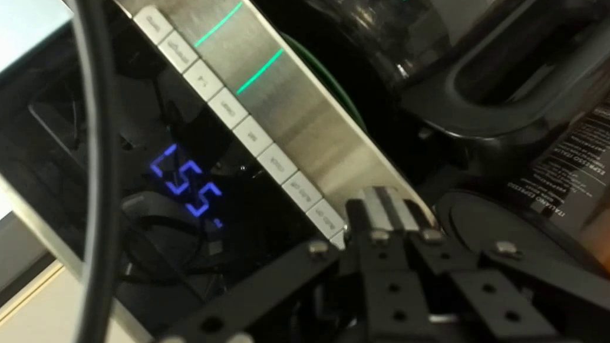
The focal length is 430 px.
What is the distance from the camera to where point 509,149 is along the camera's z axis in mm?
190

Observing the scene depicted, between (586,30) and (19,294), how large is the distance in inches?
22.06

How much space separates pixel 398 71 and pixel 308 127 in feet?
0.223

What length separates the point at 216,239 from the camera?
0.614ft

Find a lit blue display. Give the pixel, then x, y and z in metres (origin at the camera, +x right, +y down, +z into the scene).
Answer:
[185,182], at (-0.051, 0.005, 0.186)

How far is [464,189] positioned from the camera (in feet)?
1.060

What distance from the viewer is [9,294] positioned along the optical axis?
0.471 metres

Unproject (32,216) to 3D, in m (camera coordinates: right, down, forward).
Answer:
(-0.111, 0.018, 0.176)

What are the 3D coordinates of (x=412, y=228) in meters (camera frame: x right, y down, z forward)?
(0.034, 0.018, 0.138)

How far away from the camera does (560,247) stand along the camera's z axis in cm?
28.2

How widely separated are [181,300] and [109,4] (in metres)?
0.132

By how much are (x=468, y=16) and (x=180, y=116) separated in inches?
6.38

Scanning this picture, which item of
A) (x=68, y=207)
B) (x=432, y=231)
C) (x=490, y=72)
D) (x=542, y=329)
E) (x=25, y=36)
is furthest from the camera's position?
(x=25, y=36)

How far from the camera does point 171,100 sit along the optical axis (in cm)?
18.6

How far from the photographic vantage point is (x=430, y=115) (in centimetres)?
20.6

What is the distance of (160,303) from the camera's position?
0.181m

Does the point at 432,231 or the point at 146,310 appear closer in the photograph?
the point at 432,231

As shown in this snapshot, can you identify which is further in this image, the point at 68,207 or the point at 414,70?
the point at 414,70
